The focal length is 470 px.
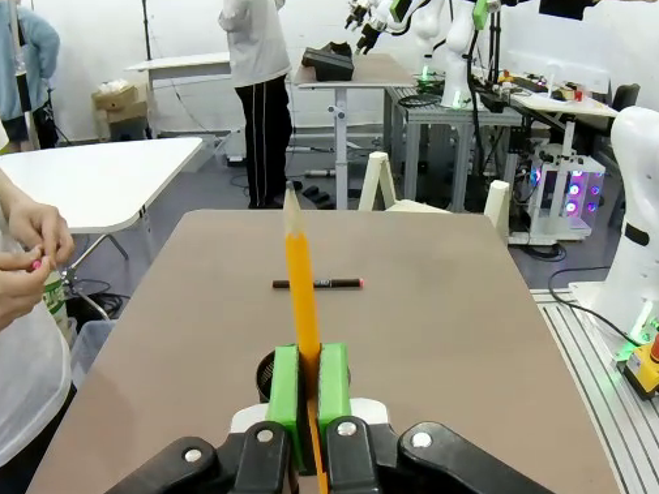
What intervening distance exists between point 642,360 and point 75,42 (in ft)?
15.963

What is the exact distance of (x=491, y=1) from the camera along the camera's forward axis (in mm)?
424

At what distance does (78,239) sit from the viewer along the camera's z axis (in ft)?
9.016

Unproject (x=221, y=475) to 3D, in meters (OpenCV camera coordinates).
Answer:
(-0.024, 0.051, 0.095)

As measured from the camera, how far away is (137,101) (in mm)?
3856

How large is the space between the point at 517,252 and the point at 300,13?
9.011 ft

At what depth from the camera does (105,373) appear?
1.728 feet

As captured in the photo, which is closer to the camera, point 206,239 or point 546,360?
point 546,360

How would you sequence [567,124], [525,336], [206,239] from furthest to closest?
[567,124], [206,239], [525,336]

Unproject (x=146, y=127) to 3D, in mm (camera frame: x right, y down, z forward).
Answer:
(-1653, -1097, 3991)

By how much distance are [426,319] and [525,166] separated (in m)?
2.495

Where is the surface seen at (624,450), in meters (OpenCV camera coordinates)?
(0.438, 0.298, 0.558)

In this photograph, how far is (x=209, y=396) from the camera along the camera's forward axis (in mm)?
508

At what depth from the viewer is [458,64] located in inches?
91.33

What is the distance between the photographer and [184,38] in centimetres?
389.7

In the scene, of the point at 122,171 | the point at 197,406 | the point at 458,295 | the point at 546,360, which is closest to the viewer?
the point at 197,406

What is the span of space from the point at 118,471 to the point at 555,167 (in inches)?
111.56

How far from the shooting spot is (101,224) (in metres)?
0.879

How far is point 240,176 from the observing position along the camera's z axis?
3.689 meters

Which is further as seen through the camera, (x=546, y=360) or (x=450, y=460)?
(x=546, y=360)

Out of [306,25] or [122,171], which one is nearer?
[122,171]

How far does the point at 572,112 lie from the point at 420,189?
1.102 m

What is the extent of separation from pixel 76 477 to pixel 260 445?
0.425 metres
